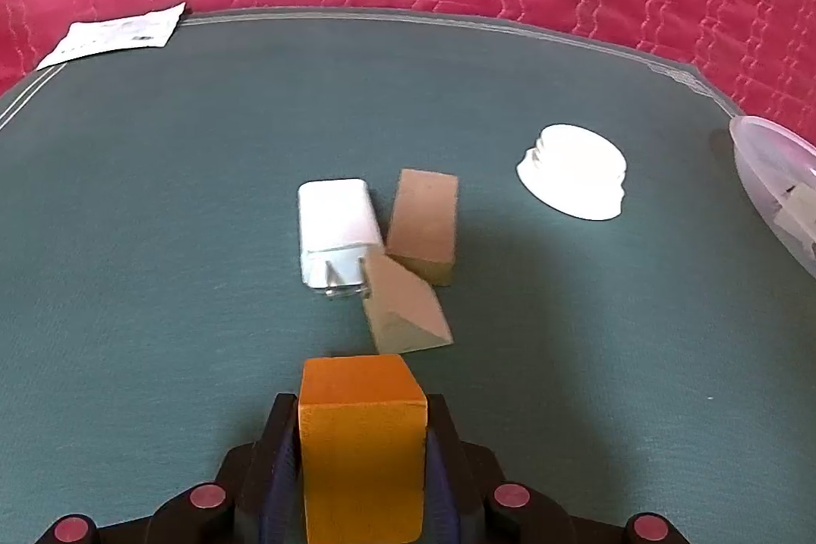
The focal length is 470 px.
1. If the camera pans left, does the white round lid leave the frame later or earlier than whatever is at the centre right now?
a) later b) earlier
b
2. With only the camera's flash as light, would the white round lid receive more flash light than the orange wooden block at <363, 458>?
a) no b) yes
a
3. Which side of the wooden wedge, right or left from the camera's view, can a gripper come in from sideways with no risk of bumping the white round lid?
a) left b) right
a
4. If the white charger and the orange wooden block at <363, 458> were slid sideways until both sat on one line of sight from the camera, which would block the view of the other, the orange wooden block at <363, 458> or the white charger?
a) the orange wooden block b) the white charger
a
